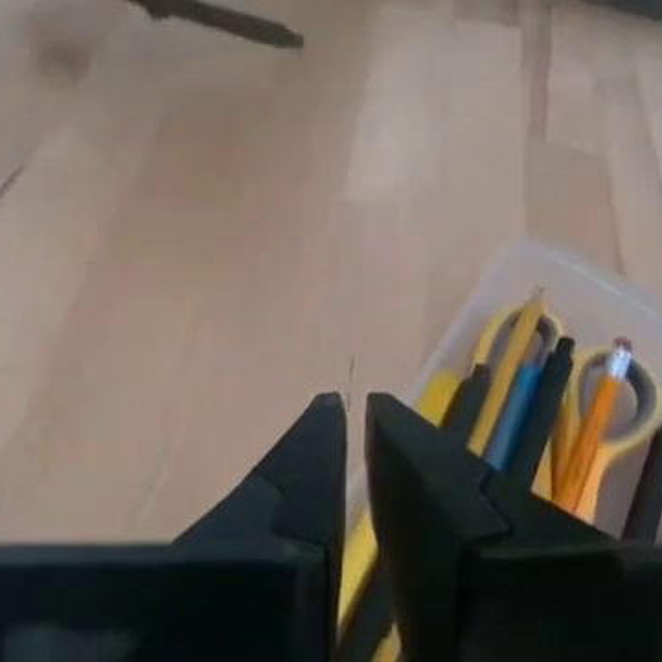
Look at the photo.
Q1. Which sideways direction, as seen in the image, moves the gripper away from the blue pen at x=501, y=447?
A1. left

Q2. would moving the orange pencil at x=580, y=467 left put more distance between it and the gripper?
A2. no

